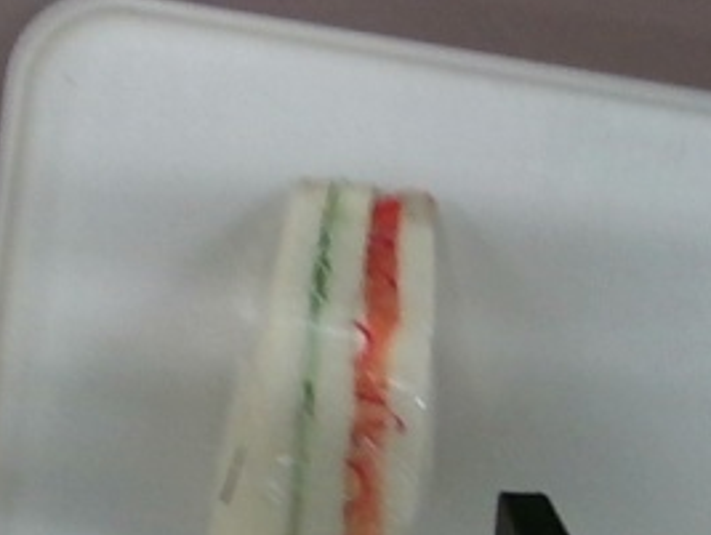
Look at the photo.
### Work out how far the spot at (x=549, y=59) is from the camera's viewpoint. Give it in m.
0.35 meters.

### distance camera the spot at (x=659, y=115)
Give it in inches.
14 inches.

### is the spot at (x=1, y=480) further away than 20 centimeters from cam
Yes.

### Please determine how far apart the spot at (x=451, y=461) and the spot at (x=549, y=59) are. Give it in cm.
15 centimeters.

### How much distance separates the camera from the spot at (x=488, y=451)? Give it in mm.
384 millimeters.

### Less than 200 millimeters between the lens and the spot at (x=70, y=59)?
No.

